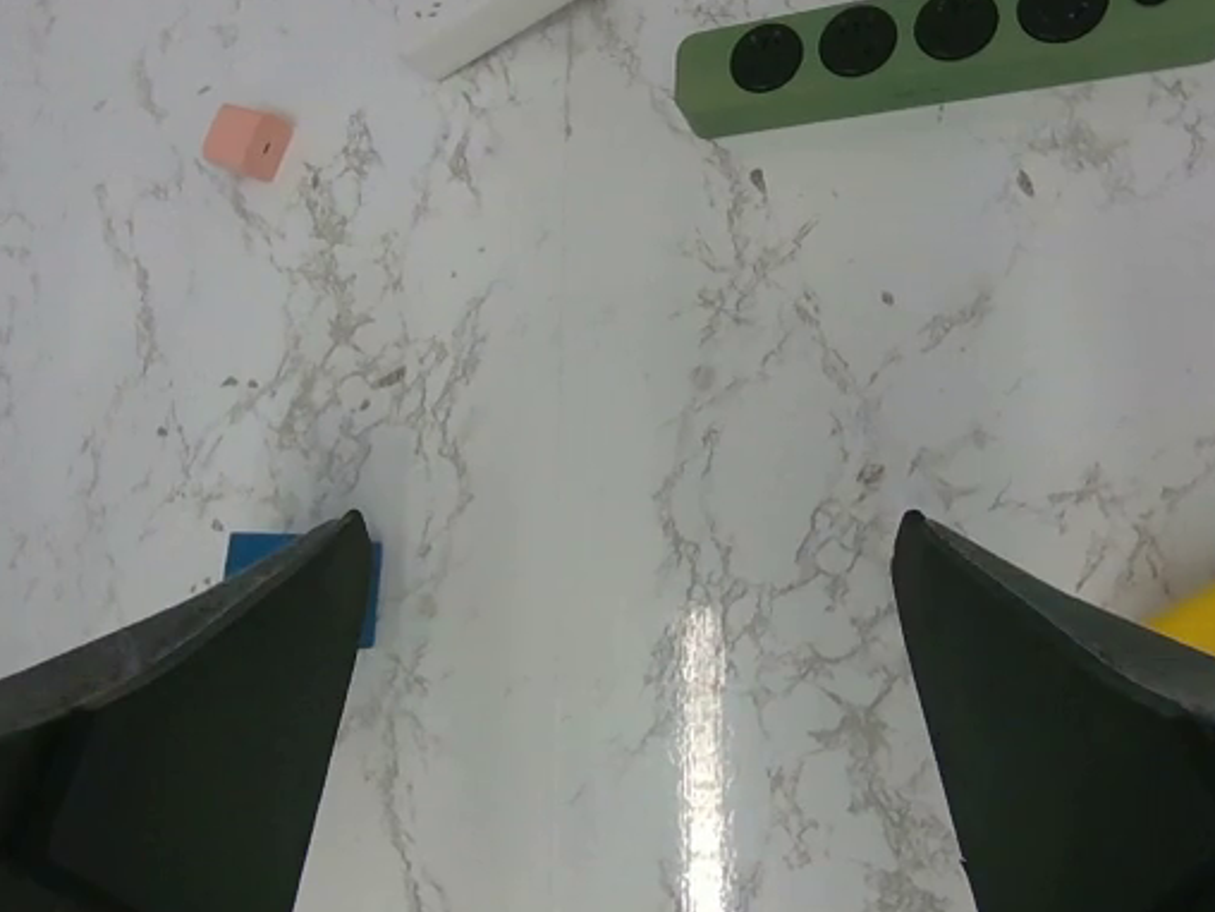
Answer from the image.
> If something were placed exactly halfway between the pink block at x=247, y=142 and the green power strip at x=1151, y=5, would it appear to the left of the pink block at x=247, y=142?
no
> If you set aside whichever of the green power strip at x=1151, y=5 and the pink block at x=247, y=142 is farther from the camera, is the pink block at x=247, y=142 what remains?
no
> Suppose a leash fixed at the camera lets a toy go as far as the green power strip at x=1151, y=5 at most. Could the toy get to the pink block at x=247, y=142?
no
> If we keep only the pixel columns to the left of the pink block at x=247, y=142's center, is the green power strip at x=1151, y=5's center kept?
no
